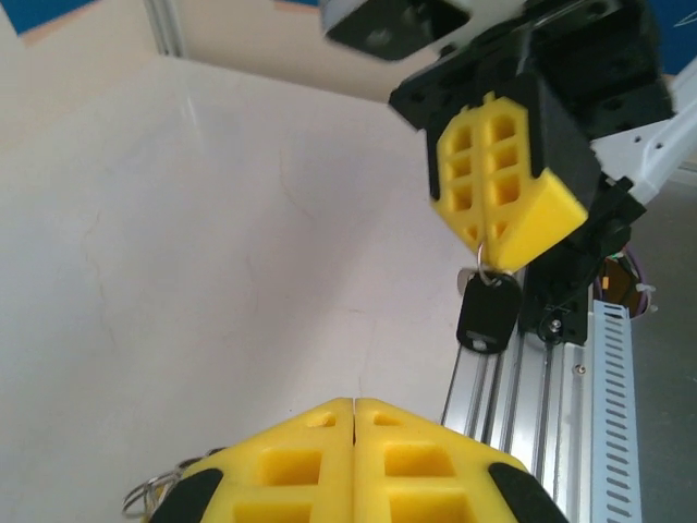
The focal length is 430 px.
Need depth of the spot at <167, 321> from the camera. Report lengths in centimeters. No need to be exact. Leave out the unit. 46
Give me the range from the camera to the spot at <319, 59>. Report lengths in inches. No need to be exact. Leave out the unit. 31
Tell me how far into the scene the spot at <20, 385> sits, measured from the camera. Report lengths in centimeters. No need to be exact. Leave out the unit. 41
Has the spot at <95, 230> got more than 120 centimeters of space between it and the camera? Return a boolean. False
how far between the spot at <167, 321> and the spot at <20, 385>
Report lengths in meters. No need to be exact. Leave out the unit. 0.14
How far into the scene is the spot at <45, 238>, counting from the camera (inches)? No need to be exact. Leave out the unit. 21
